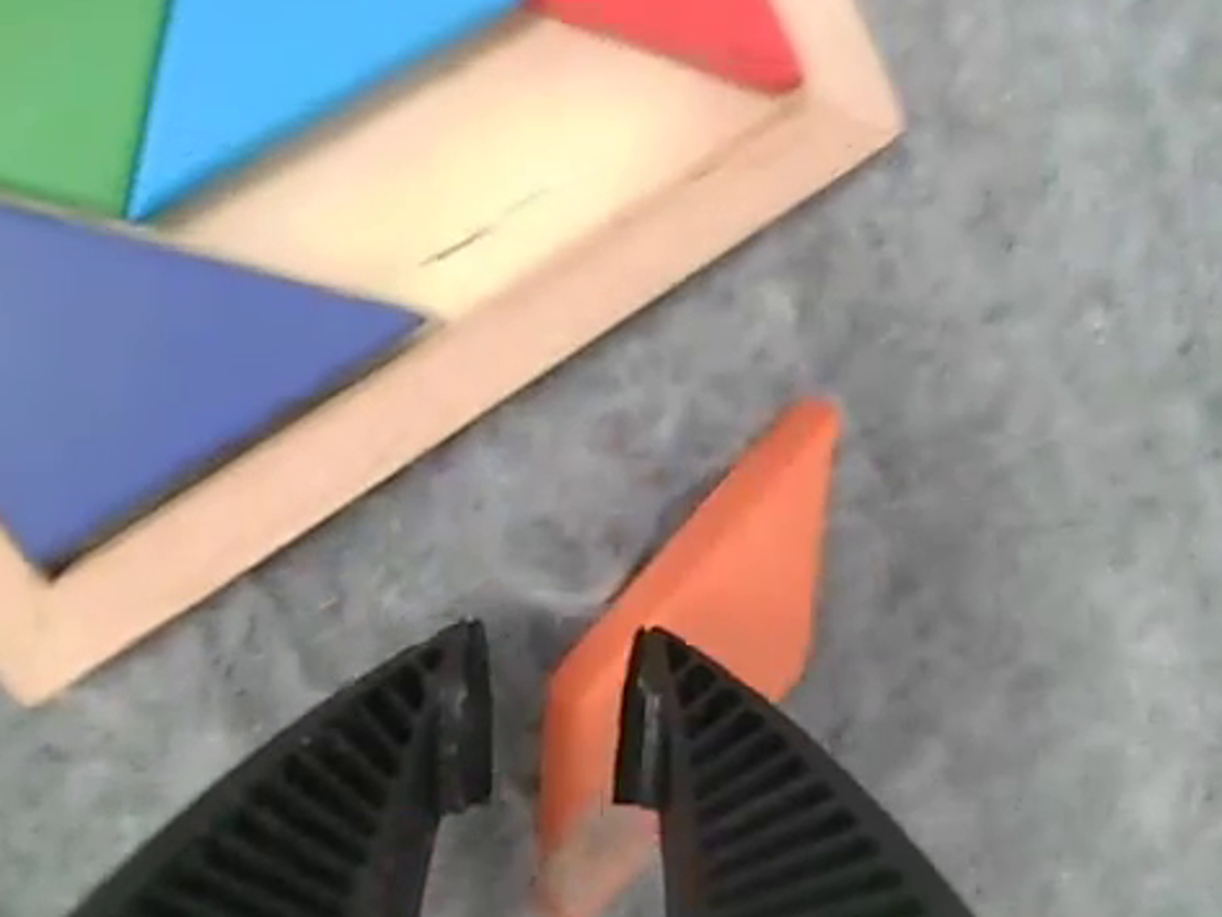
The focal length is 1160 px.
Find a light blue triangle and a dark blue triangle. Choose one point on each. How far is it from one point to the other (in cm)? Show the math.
Light blue triangle: at (299, 11), depth ≈ 12.2 cm
Dark blue triangle: at (86, 363), depth ≈ 12.1 cm
Gap across the image ≈ 4.3 cm
Depth gap = 12.2 − 12.1 = 0.1 cm
Distance = √(gap across the image² + depth gap²) = √(4.3² + 0.1²) = 4.3 cm
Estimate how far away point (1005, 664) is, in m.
0.173
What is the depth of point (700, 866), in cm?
9.4
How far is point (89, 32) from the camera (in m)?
0.116
